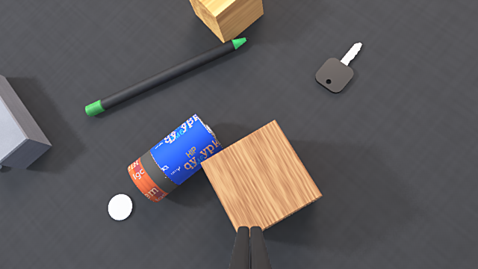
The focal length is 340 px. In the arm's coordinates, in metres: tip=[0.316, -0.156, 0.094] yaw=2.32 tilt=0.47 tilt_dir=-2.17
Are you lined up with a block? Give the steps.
Block: at (18, 131)
Going straight down, the gripper lands at: (268, 231)
Offset right in the image ~ -0.185 m
Offset up in the image ~ 0.073 m
Image right, in the arm's axes = (cos(yaw), sin(yaw)) = (cos(2.32), sin(2.32)) = (-0.681, 0.732)
Image up, in the arm's axes = (-sin(yaw), cos(yaw)) = (-0.732, -0.681)
Move = offset right * image right + offset up * image up = -0.185 * (-0.681, 0.732) + 0.073 * (-0.732, -0.681) = (0.073, -0.185) m
Target = tip + move = (0.316, -0.156) + (0.073, -0.185) = (0.389, -0.341) m
Distance to move = sqrt(0.073**2 + (-0.185)**2) = 0.199 m
Lined up (within 0.02 m)? 0.199 >= 0.02, so no
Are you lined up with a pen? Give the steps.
Pen: at (164, 76)
Going straight down, the gripper lands at: (268, 231)
Offset right in the image ~ -0.079 m
Offset up in the image ~ 0.119 m
Image right, in the arm's axes = (cos(yaw), sin(yaw)) = (cos(2.32), sin(2.32)) = (-0.681, 0.732)
Image up, in the arm's axes = (-sin(yaw), cos(yaw)) = (-0.732, -0.681)
Move = offset right * image right + offset up * image up = -0.079 * (-0.681, 0.732) + 0.119 * (-0.732, -0.681) = (-0.033, -0.139) m
Target = tip + move = (0.316, -0.156) + (-0.033, -0.139) = (0.283, -0.295) m
Distance to move = sqrt((-0.033)**2 + (-0.139)**2) = 0.143 m
Lined up (within 0.02 m)? 0.143 >= 0.02, so no
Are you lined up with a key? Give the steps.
Key: at (337, 72)
Going straight down, the gripper lands at: (268, 231)
Offset right in the image ~ 0.055 m
Offset up in the image ~ 0.116 m
Image right, in the arm's axes = (cos(yaw), sin(yaw)) = (cos(2.32), sin(2.32)) = (-0.681, 0.732)
Image up, in the arm's axes = (-sin(yaw), cos(yaw)) = (-0.732, -0.681)
Move = offset right * image right + offset up * image up = 0.055 * (-0.681, 0.732) + 0.116 * (-0.732, -0.681) = (-0.122, -0.039) m
Target = tip + move = (0.316, -0.156) + (-0.122, -0.039) = (0.194, -0.195) m
Distance to move = sqrt((-0.122)**2 + (-0.039)**2) = 0.128 m
Lined up (within 0.02 m)? 0.128 >= 0.02, so no
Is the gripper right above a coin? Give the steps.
Coin: at (120, 207)
Going straight down, the gripper lands at: (268, 231)
Offset right in the image ~ -0.112 m
Offset up in the image ~ 0.016 m
Image right, in the arm's axes = (cos(yaw), sin(yaw)) = (cos(2.32), sin(2.32)) = (-0.681, 0.732)
Image up, in the arm's axes = (-sin(yaw), cos(yaw)) = (-0.732, -0.681)
Move = offset right * image right + offset up * image up = -0.112 * (-0.681, 0.732) + 0.016 * (-0.732, -0.681) = (0.065, -0.093) m
Target = tip + move = (0.316, -0.156) + (0.065, -0.093) = (0.381, -0.249) m
Distance to move = sqrt(0.065**2 + (-0.093)**2) = 0.113 m
Lined up (within 0.02 m)? 0.113 >= 0.02, so no
